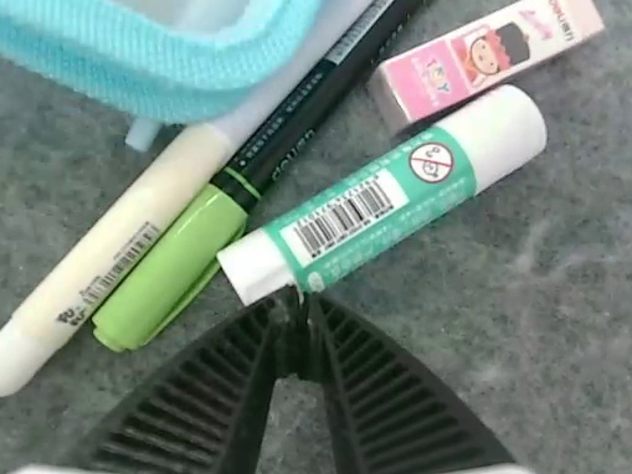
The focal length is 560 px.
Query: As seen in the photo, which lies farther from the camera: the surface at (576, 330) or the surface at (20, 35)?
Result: surface at (576, 330)
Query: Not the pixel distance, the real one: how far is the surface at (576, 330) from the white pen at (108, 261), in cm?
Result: 11.7
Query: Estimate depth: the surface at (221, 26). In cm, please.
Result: 13.3
